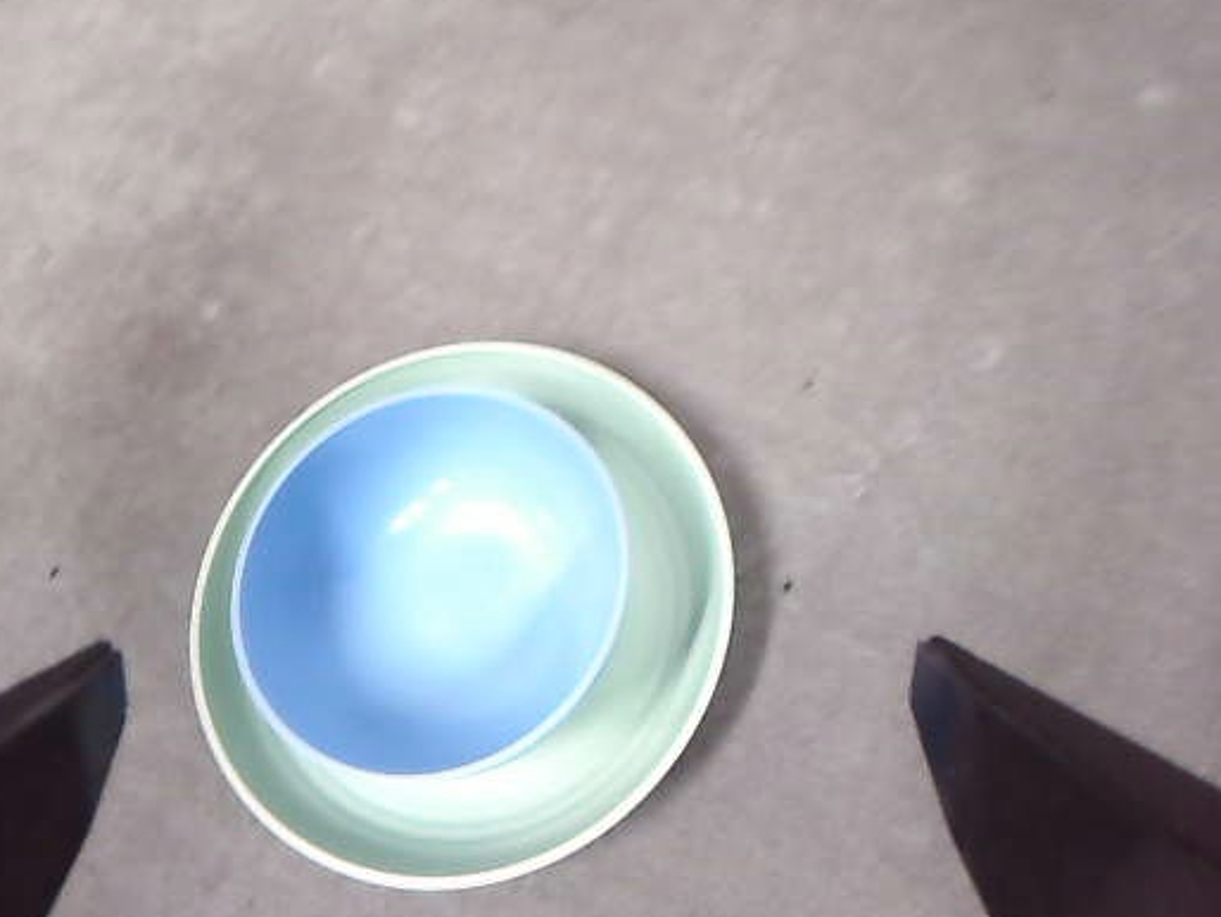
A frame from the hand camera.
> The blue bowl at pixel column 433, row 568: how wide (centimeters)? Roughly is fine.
I'd put it at 13 centimeters.
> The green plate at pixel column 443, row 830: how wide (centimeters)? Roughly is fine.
I'd put it at 20 centimeters.
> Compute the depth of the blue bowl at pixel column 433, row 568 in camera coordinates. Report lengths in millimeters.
The depth is 412 millimeters.
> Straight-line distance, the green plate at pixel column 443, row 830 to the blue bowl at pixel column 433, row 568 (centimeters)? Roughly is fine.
Estimated: 9 centimeters.
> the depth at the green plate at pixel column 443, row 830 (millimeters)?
Depth: 369 millimeters.
